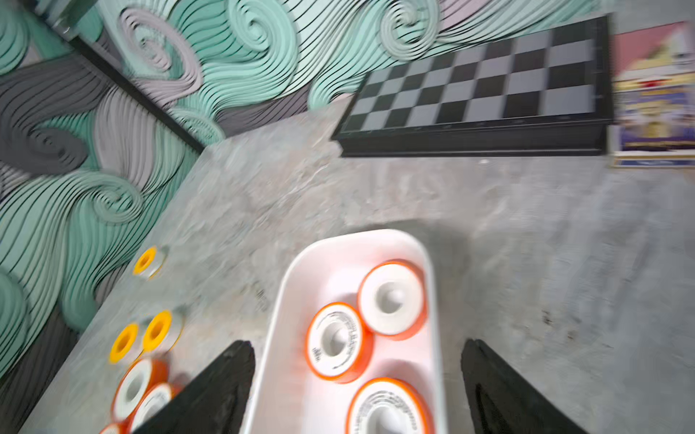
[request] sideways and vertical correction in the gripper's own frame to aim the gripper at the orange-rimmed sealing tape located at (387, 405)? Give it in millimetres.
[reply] right by 29, down by 146
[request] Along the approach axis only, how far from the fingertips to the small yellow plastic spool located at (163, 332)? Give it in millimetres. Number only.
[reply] 202
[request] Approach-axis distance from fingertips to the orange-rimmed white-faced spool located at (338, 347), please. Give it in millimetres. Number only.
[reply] 108
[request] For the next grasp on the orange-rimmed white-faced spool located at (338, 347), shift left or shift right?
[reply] left
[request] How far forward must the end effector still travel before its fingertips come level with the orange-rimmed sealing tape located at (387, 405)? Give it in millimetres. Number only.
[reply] 58
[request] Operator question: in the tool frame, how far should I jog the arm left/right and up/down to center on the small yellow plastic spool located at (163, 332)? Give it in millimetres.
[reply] left by 304, down by 240
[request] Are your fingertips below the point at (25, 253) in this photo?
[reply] yes
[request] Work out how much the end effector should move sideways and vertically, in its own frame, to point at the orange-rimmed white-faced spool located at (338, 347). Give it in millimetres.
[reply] left by 16, down by 143
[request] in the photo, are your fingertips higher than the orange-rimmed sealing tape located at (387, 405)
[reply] yes
